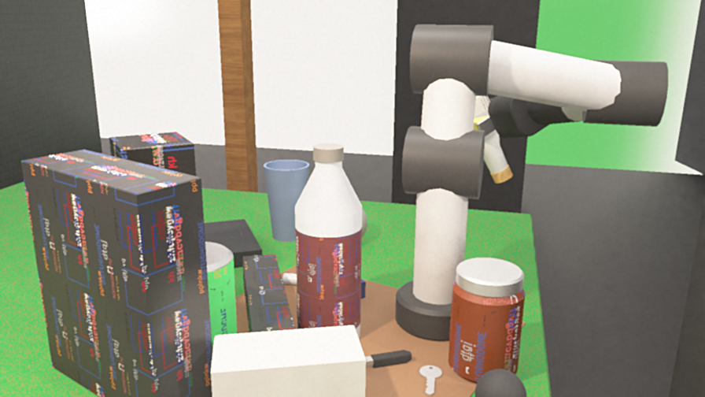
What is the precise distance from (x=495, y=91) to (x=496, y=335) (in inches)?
9.63

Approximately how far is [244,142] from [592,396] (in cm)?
137.8

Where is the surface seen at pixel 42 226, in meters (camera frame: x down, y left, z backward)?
(0.024, 0.270, -0.534)

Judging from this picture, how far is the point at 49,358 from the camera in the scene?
60.5 cm

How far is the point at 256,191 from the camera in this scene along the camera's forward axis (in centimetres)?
202.5

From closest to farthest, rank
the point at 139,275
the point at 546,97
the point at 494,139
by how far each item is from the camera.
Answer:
the point at 139,275, the point at 546,97, the point at 494,139

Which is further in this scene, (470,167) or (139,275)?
(470,167)

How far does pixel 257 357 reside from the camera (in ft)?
1.632

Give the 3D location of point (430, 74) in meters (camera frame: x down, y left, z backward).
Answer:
(-0.121, -0.076, -0.599)

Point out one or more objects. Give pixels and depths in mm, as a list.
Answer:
- box (122, 274): 473 mm
- bottle (328, 246): 591 mm
- plug (389, 358): 591 mm
- key (430, 377): 572 mm

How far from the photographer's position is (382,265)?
838 millimetres

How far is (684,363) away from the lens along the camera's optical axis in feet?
3.374

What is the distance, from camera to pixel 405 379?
57.4 cm

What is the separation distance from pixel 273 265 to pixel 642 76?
1.493ft

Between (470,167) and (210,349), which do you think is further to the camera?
(470,167)

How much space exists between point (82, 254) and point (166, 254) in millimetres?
88

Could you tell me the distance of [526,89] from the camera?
0.621 meters

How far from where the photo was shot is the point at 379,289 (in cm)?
76.1
